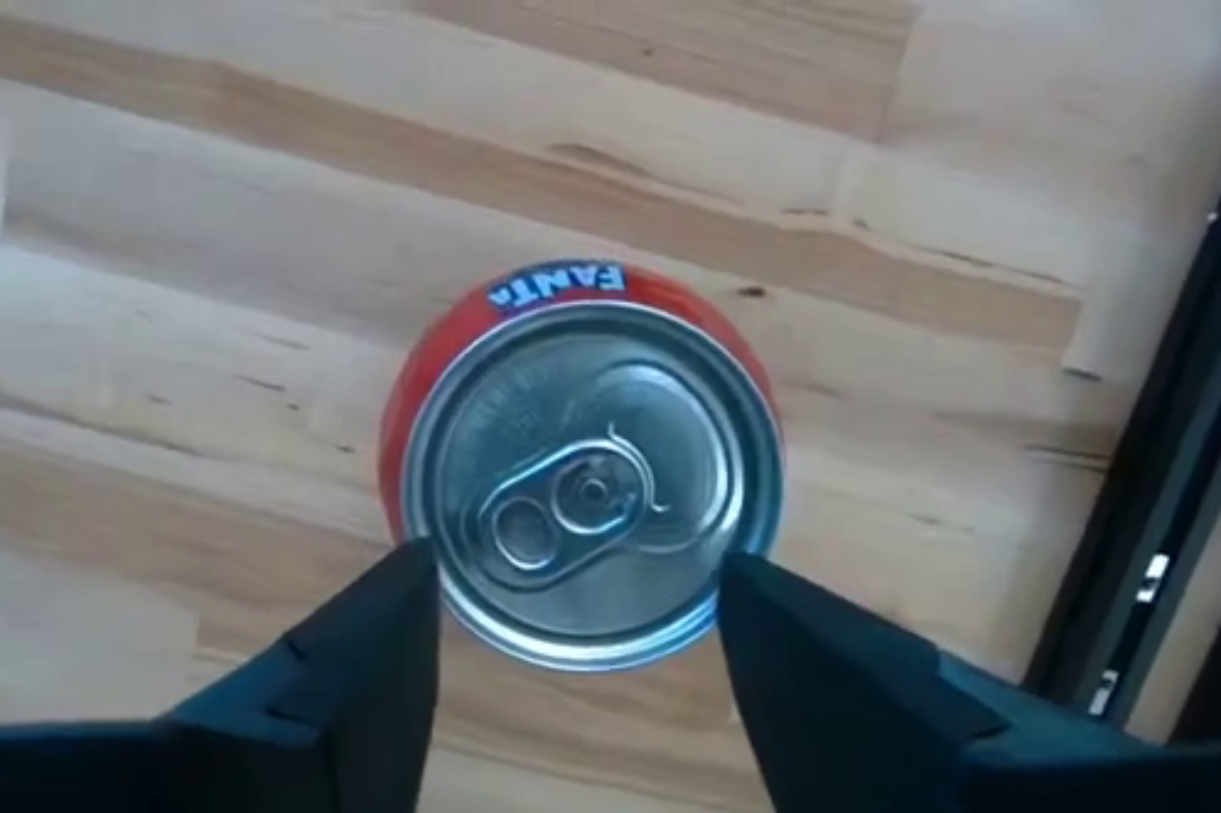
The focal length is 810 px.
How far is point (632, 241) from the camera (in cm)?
22.4
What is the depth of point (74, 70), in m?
0.213
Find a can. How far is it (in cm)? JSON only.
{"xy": [585, 445], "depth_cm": 11.1}
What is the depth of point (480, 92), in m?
0.216
